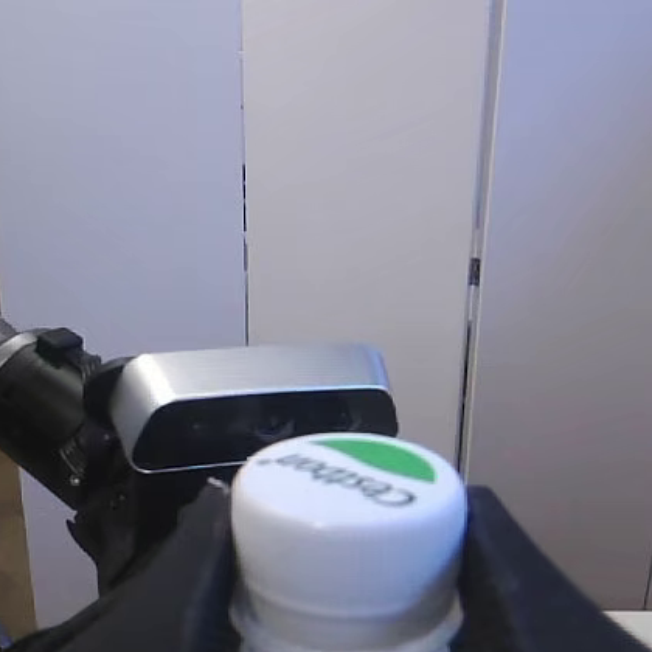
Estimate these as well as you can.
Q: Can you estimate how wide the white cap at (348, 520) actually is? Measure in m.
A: 0.029 meters
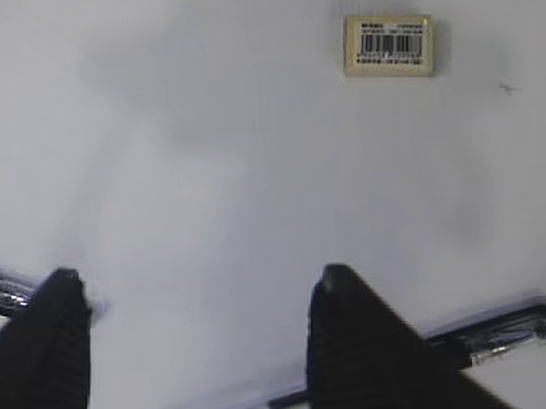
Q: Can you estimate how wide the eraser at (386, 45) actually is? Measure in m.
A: 0.033 meters
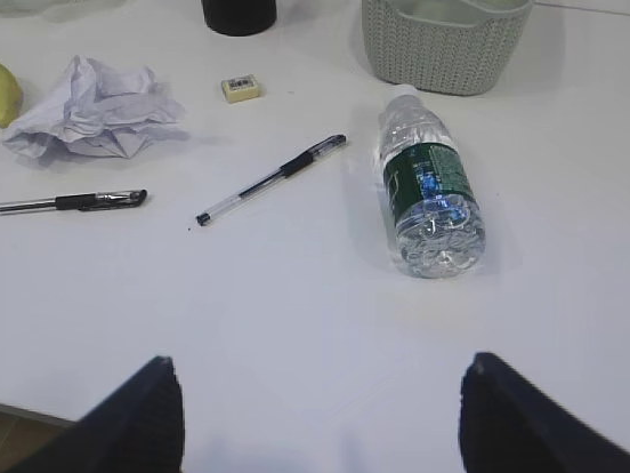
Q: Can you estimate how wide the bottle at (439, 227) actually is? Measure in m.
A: 0.054 meters
